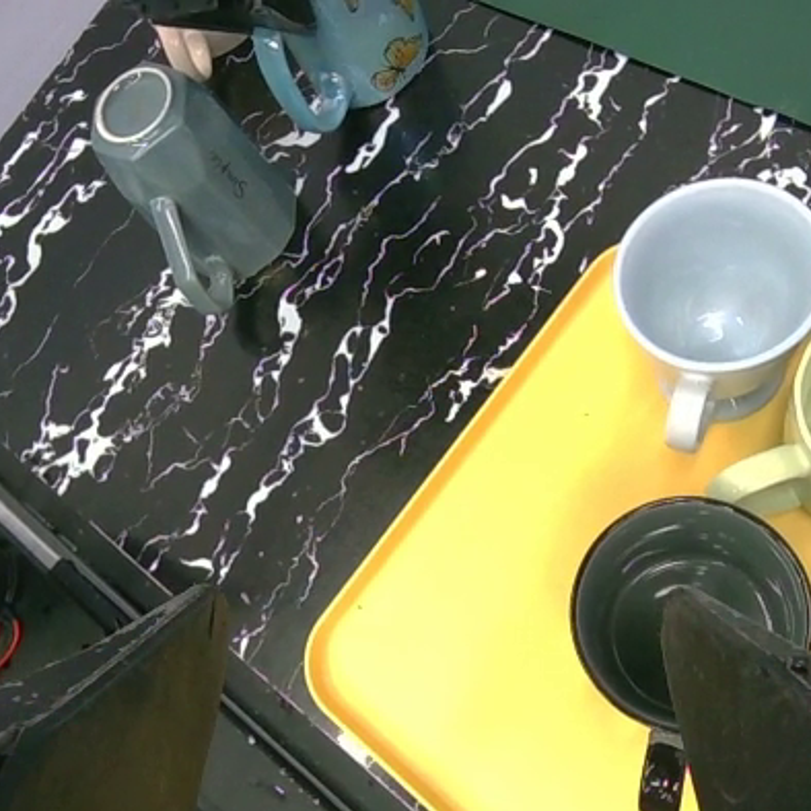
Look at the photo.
If a laser pointer held at the butterfly mug at [365, 50] put its dot on the grey ceramic mug at [219, 204], in which direction across the image was it shining, right or left?
left
Should a gripper that must stay clear of the grey ceramic mug at [219, 204] avoid moving right from the butterfly mug at [365, 50], as seen by the camera?
no
Reading the image line by line, starting at the top like a page of text, which of the butterfly mug at [365, 50] or the grey ceramic mug at [219, 204] comes earlier?
the butterfly mug
